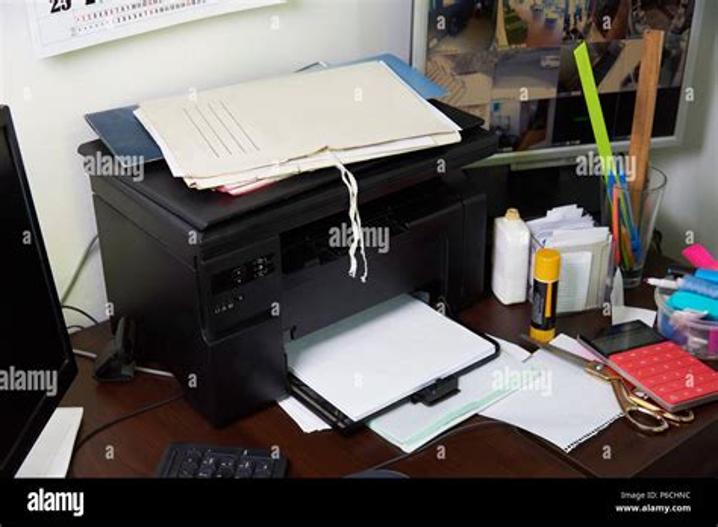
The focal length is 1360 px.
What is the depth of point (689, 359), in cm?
146.8
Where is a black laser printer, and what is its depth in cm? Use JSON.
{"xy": [279, 261], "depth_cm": 137.9}
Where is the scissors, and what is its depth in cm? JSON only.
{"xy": [624, 397], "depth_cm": 142.8}
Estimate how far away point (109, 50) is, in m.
1.50
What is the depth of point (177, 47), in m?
1.55
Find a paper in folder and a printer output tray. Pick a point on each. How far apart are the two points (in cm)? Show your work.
Paper in folder: at (293, 124), depth ≈ 145.7 cm
Printer output tray: at (415, 399), depth ≈ 142.6 cm
Gap in the image plane ≈ 31.8 cm
Depth gap = 145.7 - 142.6 = 3.1 cm
Total distance = √(gap in the image plane² + depth gap²) = √(31.8² + 3.1²) = 32.0 cm
